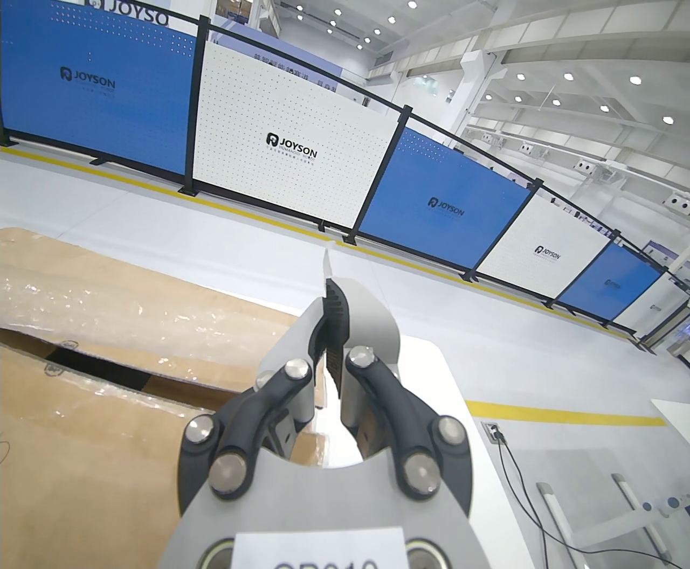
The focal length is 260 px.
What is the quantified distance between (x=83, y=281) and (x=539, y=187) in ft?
10.945

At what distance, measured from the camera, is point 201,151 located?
2.006m

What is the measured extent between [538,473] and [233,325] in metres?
1.736

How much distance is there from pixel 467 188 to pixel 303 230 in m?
1.626

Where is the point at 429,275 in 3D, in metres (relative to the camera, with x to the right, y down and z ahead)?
(0.903, -0.095, 2.538)

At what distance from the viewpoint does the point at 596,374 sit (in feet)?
7.431

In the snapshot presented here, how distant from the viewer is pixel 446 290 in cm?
243.5

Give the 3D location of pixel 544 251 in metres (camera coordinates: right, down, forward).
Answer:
(2.463, -0.413, 2.963)

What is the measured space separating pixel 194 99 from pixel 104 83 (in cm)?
61.0

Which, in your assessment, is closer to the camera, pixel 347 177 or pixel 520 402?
pixel 520 402

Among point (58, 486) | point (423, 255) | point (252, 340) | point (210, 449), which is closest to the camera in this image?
point (210, 449)

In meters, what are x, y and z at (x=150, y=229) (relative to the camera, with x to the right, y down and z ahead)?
(-1.161, -0.354, 1.590)

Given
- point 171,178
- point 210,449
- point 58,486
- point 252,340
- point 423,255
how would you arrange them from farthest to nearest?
point 423,255
point 171,178
point 252,340
point 58,486
point 210,449

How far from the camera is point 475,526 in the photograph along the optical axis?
0.321m

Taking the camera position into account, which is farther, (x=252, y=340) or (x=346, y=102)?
(x=346, y=102)

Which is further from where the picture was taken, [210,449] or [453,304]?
[453,304]

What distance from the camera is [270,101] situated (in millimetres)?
1852

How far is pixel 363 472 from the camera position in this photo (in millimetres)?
63

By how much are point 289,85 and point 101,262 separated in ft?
7.018

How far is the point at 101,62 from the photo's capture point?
1.548 metres

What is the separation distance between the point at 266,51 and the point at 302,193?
40.79 inches

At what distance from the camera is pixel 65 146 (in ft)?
5.978

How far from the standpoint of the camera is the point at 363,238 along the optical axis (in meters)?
2.649
